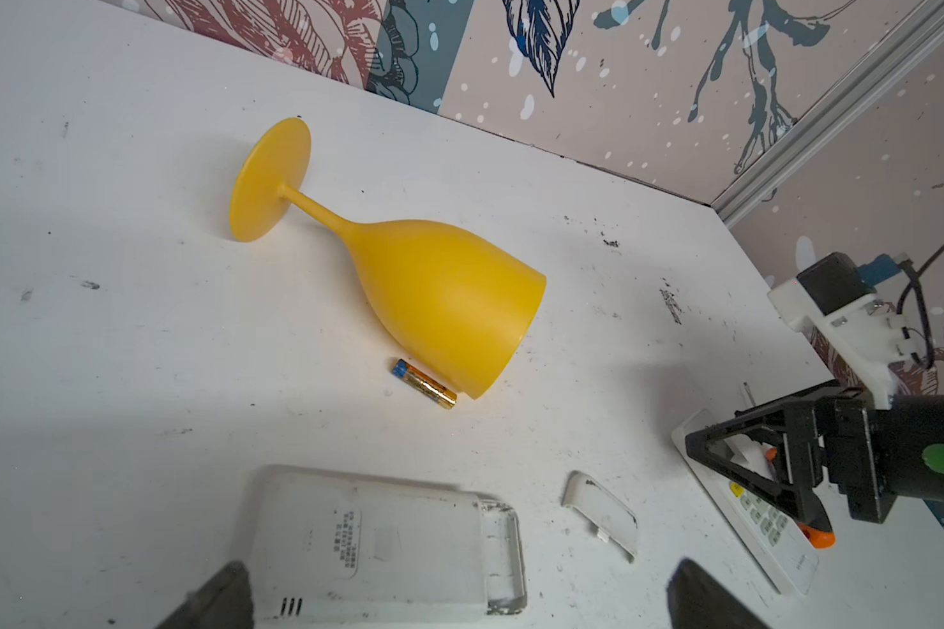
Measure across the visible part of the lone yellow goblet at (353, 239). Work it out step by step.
Actual span: about 17.0 cm
Edge pixels: (241, 168), (518, 346)
Apparent span = sqrt((518 - 241)^2 + (346 - 168)^2) = 329 px
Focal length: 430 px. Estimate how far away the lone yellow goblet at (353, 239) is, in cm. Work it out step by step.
Depth = focal length * actual span / apparent span = 430 * 17.0 / 329 = 22.2 cm
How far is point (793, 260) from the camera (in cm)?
68.9
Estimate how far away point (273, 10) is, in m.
0.40
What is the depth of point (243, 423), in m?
0.21
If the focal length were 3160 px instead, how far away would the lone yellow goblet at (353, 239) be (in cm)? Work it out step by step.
Depth = focal length * actual span / apparent span = 3160 * 17.0 / 329 = 163.3 cm
